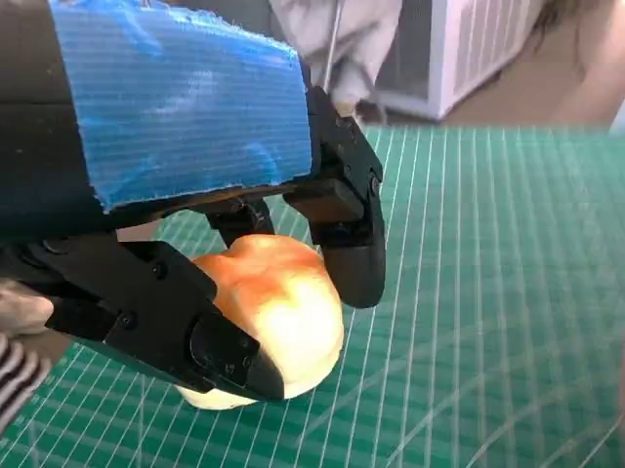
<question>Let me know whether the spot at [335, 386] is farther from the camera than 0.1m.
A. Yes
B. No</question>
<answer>A. Yes</answer>
